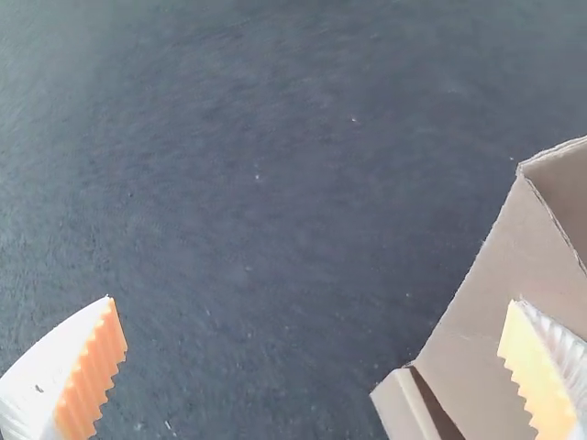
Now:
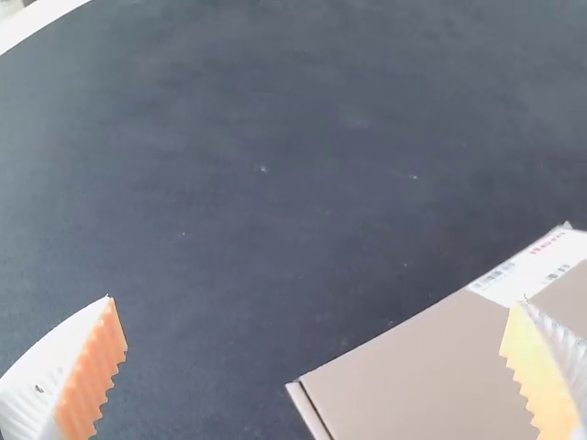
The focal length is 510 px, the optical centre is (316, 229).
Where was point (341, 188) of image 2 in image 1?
[436, 154]
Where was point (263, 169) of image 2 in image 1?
[352, 119]
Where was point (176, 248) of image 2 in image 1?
[246, 191]
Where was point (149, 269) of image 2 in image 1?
[211, 211]
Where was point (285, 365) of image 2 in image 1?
[363, 341]
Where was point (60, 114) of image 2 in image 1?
[116, 26]
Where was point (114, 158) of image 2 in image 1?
[177, 80]
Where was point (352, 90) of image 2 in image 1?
[448, 54]
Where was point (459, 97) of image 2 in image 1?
[553, 85]
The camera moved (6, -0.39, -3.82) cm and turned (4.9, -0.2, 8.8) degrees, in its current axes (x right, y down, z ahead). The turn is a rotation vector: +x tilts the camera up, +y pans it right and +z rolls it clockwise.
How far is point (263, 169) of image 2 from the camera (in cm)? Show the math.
Match in image 1: (352, 119)
Lens distortion: small
With the camera's turn undone = (352, 119) rotated by (-4.9, 0.2, -8.8) degrees = (340, 159)
Disparity in x = 340 - 263 = 77 px
Pixels from centre = 340 - 316 = 24 px
Depth = (focal length * move right - pixels from centre * move ahead) / disparity = (510 * 6 - 24 * (-3.82)) / 77 = (3060 - (-91.68)) / 77 = 3151.68 / 77 = 40.9 cm
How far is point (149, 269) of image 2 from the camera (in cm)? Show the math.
Match in image 1: (211, 211)
Lens distortion: too large to triangulate
Depth ~ 36.5 cm
